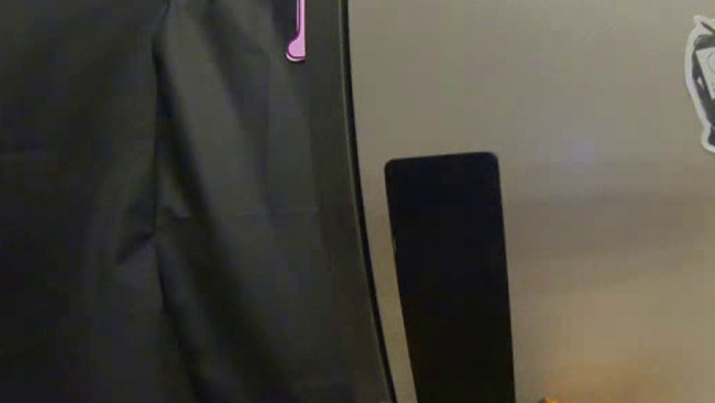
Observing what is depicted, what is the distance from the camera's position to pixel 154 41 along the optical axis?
0.937 meters

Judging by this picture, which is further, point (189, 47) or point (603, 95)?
point (189, 47)

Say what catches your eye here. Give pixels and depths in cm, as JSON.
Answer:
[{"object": "cabinet door", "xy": [681, 114], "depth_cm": 10.2}]

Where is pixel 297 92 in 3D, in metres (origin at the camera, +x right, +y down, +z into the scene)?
(-0.127, -0.247, 0.876)

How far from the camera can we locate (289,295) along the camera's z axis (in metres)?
0.808

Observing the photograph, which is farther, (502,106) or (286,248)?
(286,248)

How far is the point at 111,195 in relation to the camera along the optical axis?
79.9 cm

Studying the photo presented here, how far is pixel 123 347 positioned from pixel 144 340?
0.160 feet

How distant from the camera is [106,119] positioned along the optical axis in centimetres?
81.3

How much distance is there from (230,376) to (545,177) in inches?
33.86

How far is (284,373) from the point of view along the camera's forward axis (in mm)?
799

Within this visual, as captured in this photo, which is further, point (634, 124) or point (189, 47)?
point (189, 47)

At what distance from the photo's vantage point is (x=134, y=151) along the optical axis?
2.819ft

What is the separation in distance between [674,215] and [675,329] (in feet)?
0.142

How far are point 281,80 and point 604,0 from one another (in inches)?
33.25

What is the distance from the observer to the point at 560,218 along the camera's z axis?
117mm

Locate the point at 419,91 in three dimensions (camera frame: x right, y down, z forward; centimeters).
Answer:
(1.7, -3.7, 12.6)

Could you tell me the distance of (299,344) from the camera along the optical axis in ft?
2.613
